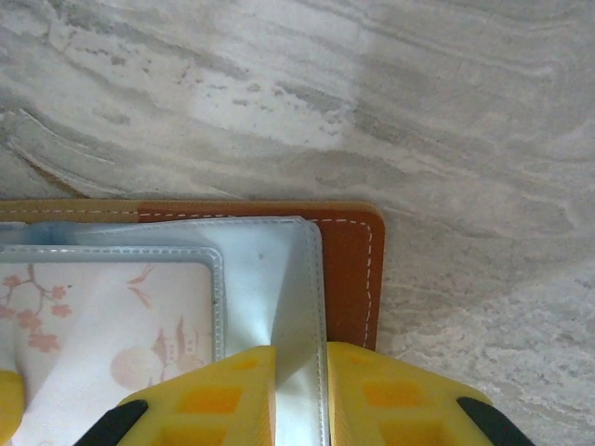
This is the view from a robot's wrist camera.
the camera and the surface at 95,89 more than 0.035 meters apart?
Yes.

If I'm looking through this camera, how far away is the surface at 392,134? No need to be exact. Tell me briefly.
That's 0.08 meters.

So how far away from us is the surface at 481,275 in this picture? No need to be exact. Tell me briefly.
Somewhere near 0.08 meters.

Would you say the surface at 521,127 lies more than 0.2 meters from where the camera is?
No.

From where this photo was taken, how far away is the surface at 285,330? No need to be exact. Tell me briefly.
That's 0.09 meters.

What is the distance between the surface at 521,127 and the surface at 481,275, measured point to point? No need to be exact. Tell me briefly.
Approximately 0.03 meters.

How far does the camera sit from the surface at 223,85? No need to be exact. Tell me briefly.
The surface at 223,85 sits about 0.08 meters away.

